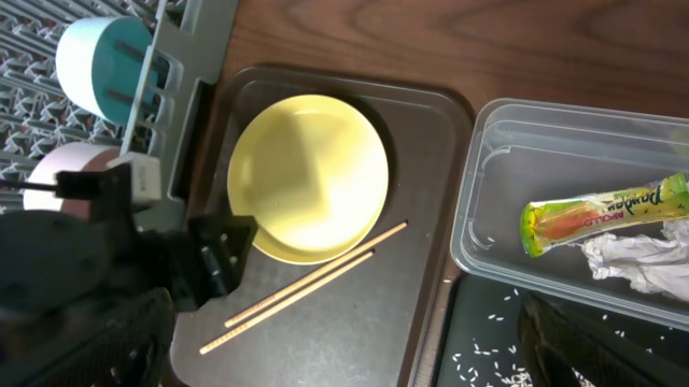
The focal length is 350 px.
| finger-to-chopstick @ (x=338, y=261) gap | 11.5 inches |
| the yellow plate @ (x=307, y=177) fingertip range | 12.3 inches |
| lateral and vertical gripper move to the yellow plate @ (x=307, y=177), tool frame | 1.6 inches left; 3.2 inches down |
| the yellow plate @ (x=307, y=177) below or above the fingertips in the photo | above |
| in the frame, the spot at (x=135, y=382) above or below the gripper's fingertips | below |
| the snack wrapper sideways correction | 7.5 inches right |
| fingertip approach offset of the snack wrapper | 7.8 inches |
